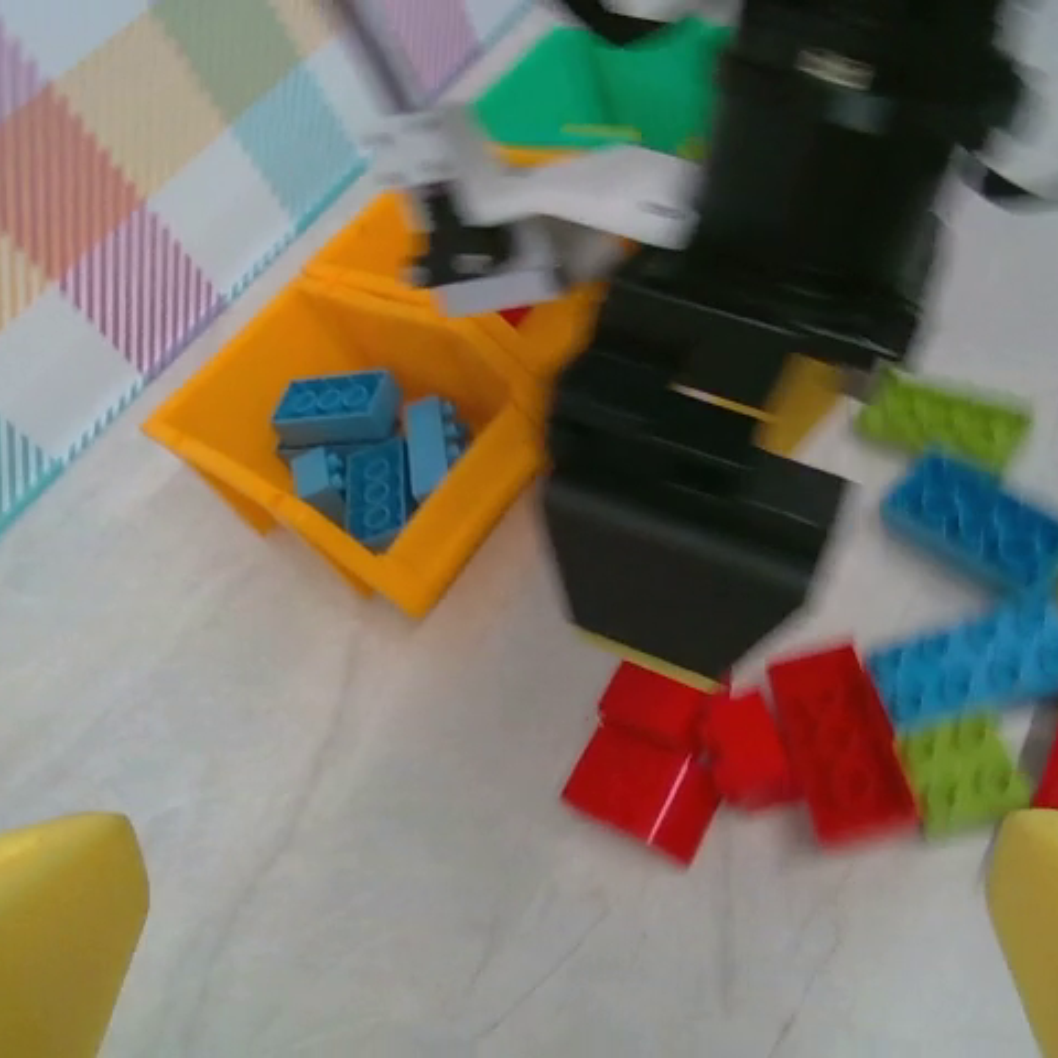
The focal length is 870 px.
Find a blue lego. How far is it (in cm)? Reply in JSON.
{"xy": [1015, 655], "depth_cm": 28.4}
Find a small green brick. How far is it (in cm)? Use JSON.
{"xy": [915, 417], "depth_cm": 36.0}
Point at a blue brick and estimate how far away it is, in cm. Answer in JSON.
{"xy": [951, 505], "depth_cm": 32.2}
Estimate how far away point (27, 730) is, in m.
0.449
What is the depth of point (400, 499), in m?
0.418
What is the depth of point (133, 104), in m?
0.588
